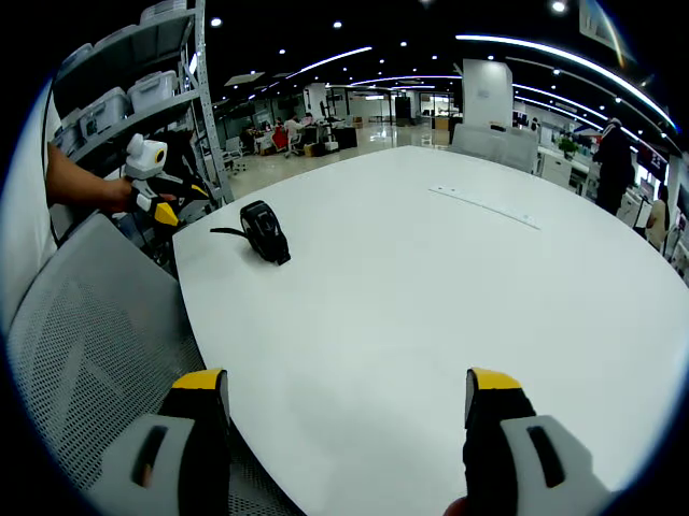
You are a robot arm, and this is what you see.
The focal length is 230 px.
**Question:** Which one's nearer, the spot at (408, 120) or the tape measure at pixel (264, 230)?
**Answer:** The tape measure at pixel (264, 230).

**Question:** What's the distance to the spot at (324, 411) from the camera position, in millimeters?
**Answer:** 167 mm.

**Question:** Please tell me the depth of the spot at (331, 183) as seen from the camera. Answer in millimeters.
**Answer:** 617 mm.

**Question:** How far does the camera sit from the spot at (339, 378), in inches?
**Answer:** 7.5 in.

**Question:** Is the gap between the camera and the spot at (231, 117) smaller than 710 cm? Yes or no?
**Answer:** Yes.

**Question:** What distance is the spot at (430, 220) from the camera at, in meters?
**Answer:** 0.400 m.

